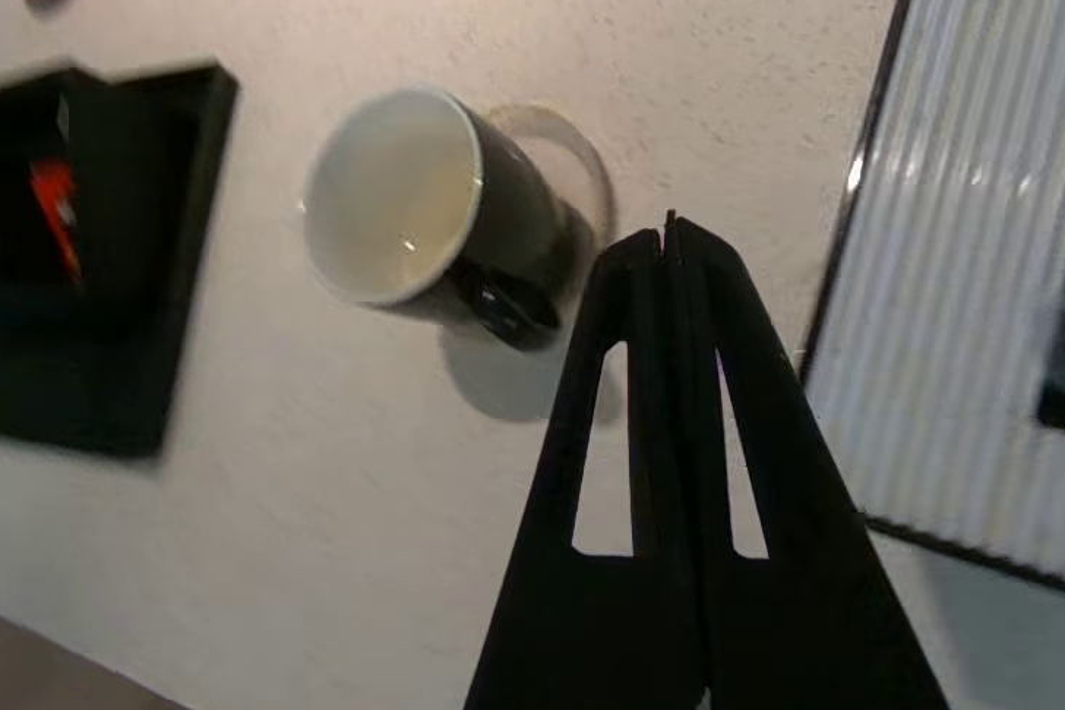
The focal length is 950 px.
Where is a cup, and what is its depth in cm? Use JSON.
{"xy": [438, 218], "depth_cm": 37.4}
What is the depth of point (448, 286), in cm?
35.7
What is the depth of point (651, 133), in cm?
42.4
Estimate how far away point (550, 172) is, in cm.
44.7
